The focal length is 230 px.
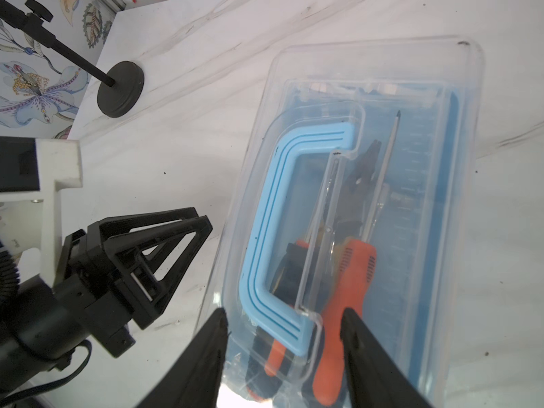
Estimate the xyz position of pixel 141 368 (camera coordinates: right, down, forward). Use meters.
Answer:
(-0.171, 0.203, 0.321)

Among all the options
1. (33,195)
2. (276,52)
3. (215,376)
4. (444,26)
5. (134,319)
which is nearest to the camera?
(215,376)

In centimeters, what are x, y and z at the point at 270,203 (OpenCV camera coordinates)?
(0.0, -0.1, 15.3)

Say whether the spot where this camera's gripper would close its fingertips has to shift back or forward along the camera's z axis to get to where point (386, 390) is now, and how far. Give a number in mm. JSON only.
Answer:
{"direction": "back", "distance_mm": 38}

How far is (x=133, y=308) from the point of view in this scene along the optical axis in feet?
0.569

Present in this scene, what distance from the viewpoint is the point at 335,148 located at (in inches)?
5.61

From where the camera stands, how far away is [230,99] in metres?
0.355

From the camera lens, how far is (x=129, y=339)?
0.169 meters

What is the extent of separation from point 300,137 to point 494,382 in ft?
0.791

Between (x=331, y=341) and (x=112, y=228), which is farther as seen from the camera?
(x=112, y=228)

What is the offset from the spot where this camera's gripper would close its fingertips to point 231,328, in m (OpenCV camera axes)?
(-0.029, 0.029, 0.056)

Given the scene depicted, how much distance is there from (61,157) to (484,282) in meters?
0.339

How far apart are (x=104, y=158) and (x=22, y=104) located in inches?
9.26

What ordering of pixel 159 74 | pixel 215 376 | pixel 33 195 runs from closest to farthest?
pixel 215 376
pixel 33 195
pixel 159 74

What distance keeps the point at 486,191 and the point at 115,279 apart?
0.321 metres

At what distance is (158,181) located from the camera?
0.380 metres

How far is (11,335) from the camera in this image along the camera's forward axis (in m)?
0.155

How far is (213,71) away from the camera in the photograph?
383 millimetres

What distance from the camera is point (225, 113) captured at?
353 millimetres

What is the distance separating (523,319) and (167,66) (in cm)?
58.1

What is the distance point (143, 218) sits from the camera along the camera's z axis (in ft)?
0.733

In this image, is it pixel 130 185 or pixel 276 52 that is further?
pixel 130 185

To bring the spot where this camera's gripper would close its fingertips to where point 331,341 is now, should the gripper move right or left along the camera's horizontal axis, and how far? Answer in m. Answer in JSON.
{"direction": "right", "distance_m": 0.030}

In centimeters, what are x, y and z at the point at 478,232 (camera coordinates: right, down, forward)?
(19.1, 2.5, 20.3)

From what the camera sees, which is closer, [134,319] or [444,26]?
[134,319]

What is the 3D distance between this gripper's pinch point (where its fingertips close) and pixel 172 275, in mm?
133

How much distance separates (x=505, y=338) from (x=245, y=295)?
8.57 inches
